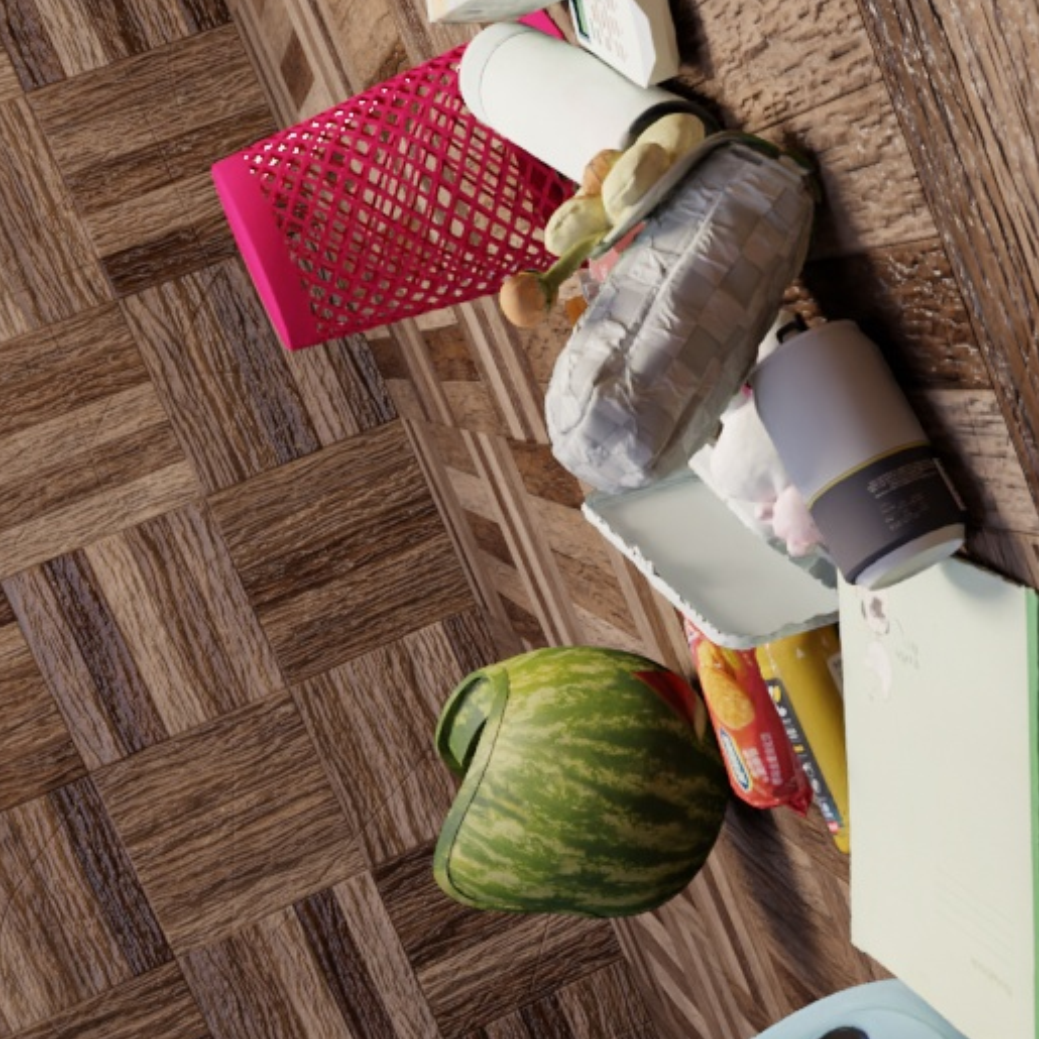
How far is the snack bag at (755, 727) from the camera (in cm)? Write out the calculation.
Edges: (685, 618), (766, 809)
Real span parallel to the image plane ≈ 13.6 cm
Span in pixels = √((766 - 685)² + (809 - 618)²) = 207 px
Focal length ≈ 1850 px
Distance from the camera = focal length × real span / span in pixels = 1850 × 13.6 / 207 = 121.5 cm
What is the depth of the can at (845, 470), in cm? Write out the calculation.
Edges: (792, 330), (917, 573)
Real span parallel to the image plane ≈ 12.6 cm
Span in pixels = √((917 - 792)² + (573 - 330)²) = 273 px
Distance from the camera = focal length × real span / span in pixels = 1850 × 12.6 / 273 = 85.4 cm
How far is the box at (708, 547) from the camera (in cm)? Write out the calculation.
Edges: (583, 504), (836, 618)
Real span parallel to the image plane ≈ 16.0 cm
Span in pixels = √((836 - 583)² + (618 - 504)²) = 277 px
Distance from the camera = focal length × real span / span in pixels = 1850 × 16.0 / 277 = 106.9 cm
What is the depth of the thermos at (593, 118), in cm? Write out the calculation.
Edges: (460, 58), (688, 166)
Real span parallel to the image plane ≈ 13.9 cm
Span in pixels = √((688 - 460)² + (166 - 58)²) = 252 px
Distance from the camera = focal length × real span / span in pixels = 1850 × 13.9 / 252 = 102.0 cm
